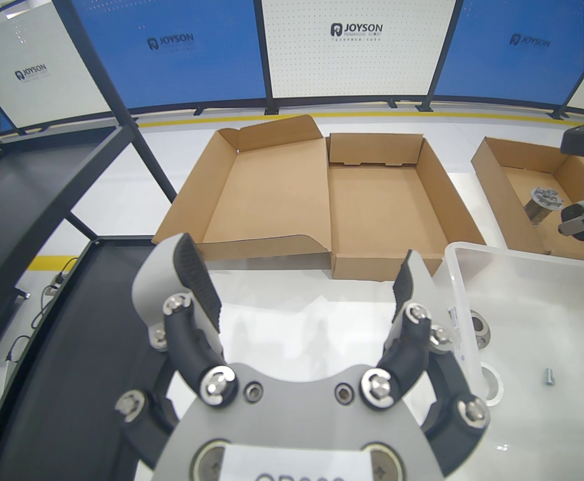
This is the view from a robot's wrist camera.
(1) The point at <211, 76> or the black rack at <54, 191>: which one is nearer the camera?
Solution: the black rack at <54, 191>
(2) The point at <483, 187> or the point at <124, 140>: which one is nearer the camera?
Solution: the point at <124, 140>
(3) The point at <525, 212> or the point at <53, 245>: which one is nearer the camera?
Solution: the point at <525, 212>
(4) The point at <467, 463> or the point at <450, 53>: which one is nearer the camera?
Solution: the point at <467, 463>
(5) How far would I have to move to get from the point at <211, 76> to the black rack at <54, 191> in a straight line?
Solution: 175.6 cm
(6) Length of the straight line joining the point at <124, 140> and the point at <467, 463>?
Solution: 65.2 cm
